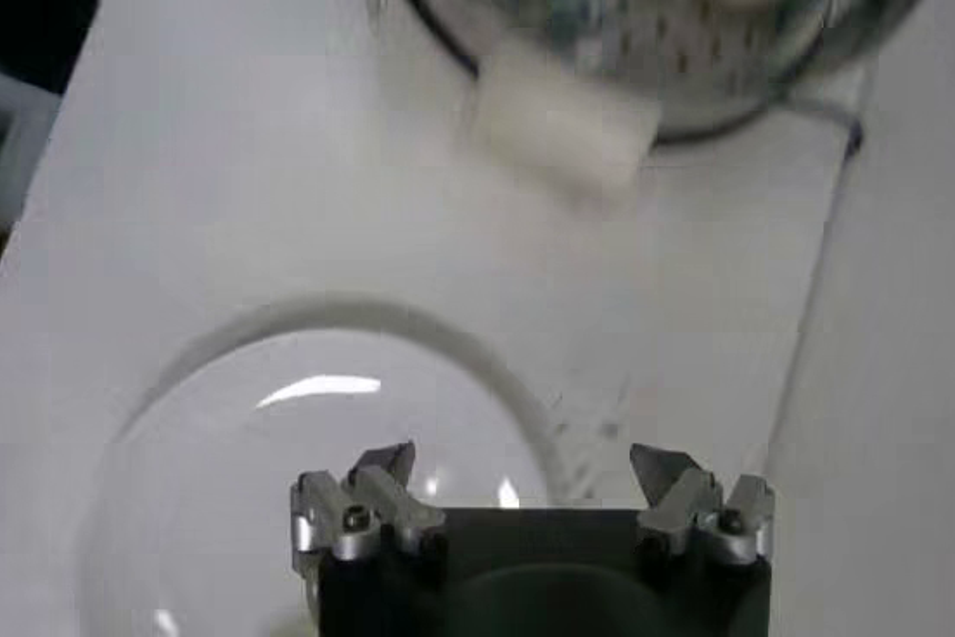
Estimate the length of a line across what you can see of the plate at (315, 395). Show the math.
Physical span ≈ 30.4 cm
Edges: (78, 596), (477, 378)
Apparent span = sqrt((477 - 78)^2 + (596 - 378)^2) = 455 px
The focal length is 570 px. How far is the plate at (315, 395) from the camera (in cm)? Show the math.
Depth = focal length * physical span / apparent span = 570 * 30.4 / 455 = 38.1 cm
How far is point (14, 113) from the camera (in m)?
0.786
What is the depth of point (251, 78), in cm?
40.4
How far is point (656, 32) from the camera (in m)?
0.324
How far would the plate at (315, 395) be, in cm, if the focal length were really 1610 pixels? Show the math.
Depth = focal length * physical span / apparent span = 1610 * 30.4 / 455 = 107.6 cm
